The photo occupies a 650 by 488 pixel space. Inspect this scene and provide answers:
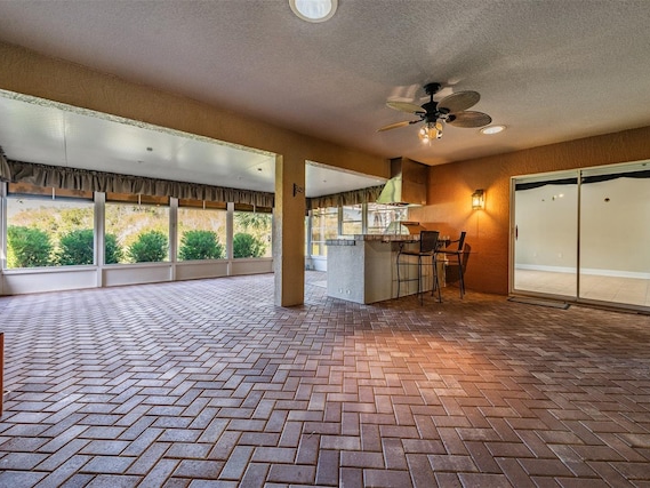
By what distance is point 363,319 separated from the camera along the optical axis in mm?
3670

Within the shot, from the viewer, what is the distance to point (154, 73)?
283 cm

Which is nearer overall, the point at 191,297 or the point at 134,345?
the point at 134,345

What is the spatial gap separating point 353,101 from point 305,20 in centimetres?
131

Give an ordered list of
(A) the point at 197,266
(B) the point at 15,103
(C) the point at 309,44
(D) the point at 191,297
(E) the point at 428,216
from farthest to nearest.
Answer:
1. (A) the point at 197,266
2. (E) the point at 428,216
3. (D) the point at 191,297
4. (B) the point at 15,103
5. (C) the point at 309,44

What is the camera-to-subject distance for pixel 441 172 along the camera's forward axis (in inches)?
236

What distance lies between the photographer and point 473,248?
5499mm

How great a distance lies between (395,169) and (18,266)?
7292mm

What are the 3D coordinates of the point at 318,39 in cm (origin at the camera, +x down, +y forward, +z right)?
(-157, 224, -5)

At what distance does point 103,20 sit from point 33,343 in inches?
116

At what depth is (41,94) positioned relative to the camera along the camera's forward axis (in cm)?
257

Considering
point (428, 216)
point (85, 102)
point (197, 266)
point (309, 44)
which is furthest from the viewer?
point (197, 266)

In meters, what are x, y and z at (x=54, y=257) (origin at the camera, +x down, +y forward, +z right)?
(0.27, 5.94, -5.31)

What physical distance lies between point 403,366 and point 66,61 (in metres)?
3.91

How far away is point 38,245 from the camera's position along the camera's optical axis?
5777mm

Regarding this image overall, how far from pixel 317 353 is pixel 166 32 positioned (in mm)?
2827

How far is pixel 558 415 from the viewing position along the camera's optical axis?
64.5 inches

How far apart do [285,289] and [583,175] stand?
4923 mm

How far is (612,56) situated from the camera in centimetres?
233

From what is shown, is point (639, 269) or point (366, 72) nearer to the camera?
point (366, 72)

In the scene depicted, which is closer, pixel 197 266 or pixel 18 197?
pixel 18 197

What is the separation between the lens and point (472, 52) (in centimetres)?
233

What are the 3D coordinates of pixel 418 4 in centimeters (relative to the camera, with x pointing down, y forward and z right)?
(-156, 187, 61)
